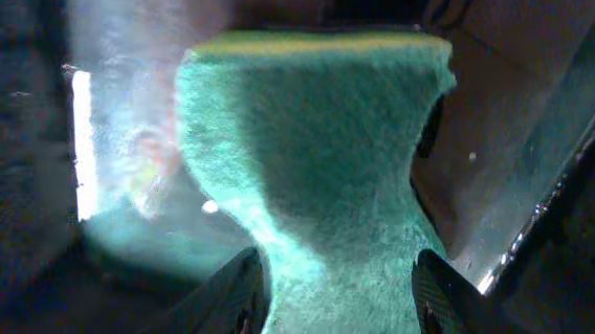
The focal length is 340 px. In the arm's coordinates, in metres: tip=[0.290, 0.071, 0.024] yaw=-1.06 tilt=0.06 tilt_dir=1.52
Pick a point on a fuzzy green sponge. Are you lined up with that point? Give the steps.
Fuzzy green sponge: at (314, 165)
Where the gripper would land: (334, 250)
Gap right in the picture ~ -0.005 m
Gap up in the picture ~ 0.027 m
Picture right, in the arm's axes = (cos(yaw), sin(yaw)) = (cos(-1.06), sin(-1.06)) = (0.489, -0.872)
Picture up, in the arm's axes = (-sin(yaw), cos(yaw)) = (0.872, 0.489)
Move = gap right * picture right + gap up * picture up = -0.005 * (0.489, -0.872) + 0.027 * (0.872, 0.489) = (0.021, 0.018) m
New position = tip + move = (0.290, 0.071) + (0.021, 0.018) = (0.311, 0.089) m
Length of the move = sqrt(0.021**2 + 0.018**2) = 0.028 m
Lined up (within 0.02 m)? 0.028 >= 0.02, so no
